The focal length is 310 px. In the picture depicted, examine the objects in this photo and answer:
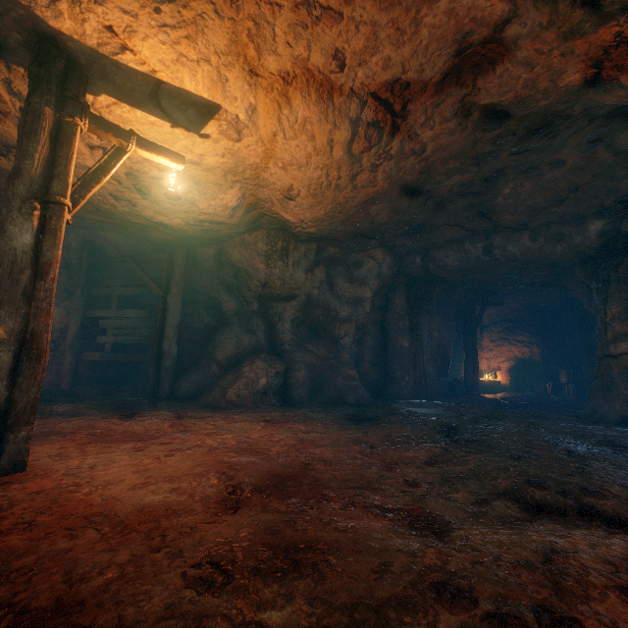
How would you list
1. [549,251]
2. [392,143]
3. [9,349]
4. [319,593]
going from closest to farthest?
[319,593] < [9,349] < [392,143] < [549,251]

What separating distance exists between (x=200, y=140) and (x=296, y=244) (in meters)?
4.06

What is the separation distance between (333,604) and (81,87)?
557cm

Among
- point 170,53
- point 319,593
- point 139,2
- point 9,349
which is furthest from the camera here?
point 170,53

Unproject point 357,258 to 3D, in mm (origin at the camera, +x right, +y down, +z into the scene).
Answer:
(1434, -1821, 10312)

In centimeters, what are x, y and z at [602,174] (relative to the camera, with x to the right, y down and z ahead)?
(583, -282, 634)

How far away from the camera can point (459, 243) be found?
10148 mm

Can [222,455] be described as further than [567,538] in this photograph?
Yes

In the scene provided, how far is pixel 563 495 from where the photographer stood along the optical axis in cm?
289

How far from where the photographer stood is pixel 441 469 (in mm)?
3592

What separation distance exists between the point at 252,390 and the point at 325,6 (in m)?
7.32

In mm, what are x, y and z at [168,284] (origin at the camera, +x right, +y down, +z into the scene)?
(-4322, -888, 9312)

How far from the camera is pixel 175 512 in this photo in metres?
2.40

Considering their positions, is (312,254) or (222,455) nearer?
(222,455)

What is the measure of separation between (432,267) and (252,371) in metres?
7.11

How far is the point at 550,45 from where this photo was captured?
11.4 feet

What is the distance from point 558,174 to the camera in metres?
6.43

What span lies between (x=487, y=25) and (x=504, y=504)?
5.00m

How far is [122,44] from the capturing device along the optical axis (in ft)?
12.3

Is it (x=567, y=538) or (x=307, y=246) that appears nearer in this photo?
(x=567, y=538)

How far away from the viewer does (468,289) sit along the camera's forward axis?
13.0 meters

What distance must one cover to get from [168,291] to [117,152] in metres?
5.58

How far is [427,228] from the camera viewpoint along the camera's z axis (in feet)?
29.8
